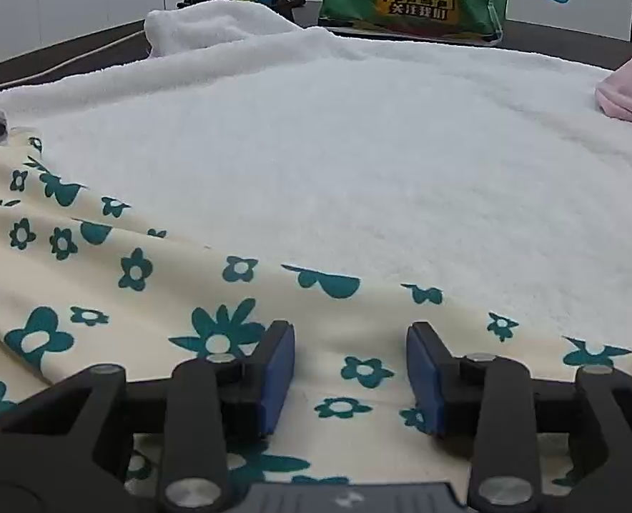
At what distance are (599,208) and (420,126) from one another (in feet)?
0.520

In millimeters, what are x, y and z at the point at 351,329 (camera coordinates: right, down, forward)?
(10, 21, 154)

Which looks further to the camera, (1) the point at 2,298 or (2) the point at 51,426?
(1) the point at 2,298

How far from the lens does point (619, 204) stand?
0.929 feet

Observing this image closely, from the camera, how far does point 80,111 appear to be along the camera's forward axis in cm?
43.7

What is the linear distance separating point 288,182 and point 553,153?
0.625ft

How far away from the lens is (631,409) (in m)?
0.077

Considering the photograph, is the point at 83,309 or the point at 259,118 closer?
the point at 83,309

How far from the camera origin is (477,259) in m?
0.243

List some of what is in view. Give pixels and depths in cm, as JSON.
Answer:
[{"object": "white towel", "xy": [425, 167], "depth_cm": 32.7}, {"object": "flowered garment", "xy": [81, 296], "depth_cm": 16.5}]

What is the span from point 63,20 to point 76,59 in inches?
68.88

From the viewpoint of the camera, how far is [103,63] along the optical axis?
2.027 feet

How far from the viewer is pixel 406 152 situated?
0.349 metres

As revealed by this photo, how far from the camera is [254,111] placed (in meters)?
0.422

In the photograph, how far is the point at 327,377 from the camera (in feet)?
0.476

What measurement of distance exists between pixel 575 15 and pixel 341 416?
2673 millimetres

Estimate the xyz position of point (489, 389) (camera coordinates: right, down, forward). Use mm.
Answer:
(29, 23, 85)

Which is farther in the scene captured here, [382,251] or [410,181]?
[410,181]
